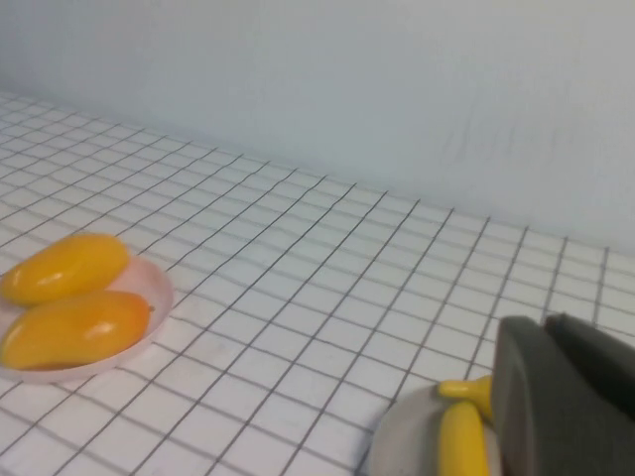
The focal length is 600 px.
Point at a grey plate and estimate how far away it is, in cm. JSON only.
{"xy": [407, 435], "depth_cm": 48.3}
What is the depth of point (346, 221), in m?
0.795
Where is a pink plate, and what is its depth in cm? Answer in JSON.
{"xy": [142, 278], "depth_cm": 64.8}
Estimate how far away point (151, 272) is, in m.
0.651
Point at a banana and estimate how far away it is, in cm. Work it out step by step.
Location: (461, 436)
Edge pixels: (440, 438), (484, 438)
Span in pixels = 484 - 440 = 44 px
Physical span: about 3.2 cm
Distance from the camera = focal length * physical span / span in pixels = 600 * 3.2 / 44 = 43.6 cm
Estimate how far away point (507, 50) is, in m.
0.683
